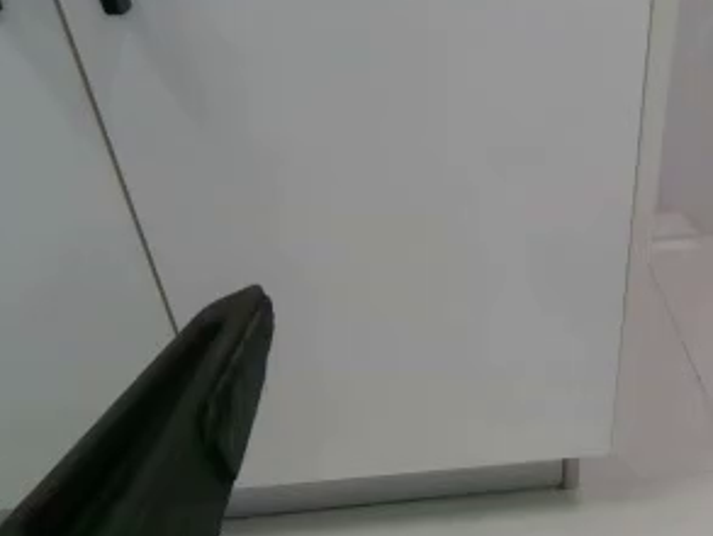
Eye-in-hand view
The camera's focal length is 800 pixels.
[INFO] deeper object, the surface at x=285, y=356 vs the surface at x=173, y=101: the surface at x=285, y=356
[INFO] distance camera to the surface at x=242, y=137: 60 cm
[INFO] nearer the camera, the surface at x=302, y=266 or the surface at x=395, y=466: the surface at x=302, y=266
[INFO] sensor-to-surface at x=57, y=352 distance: 73 cm
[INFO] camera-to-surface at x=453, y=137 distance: 59 cm
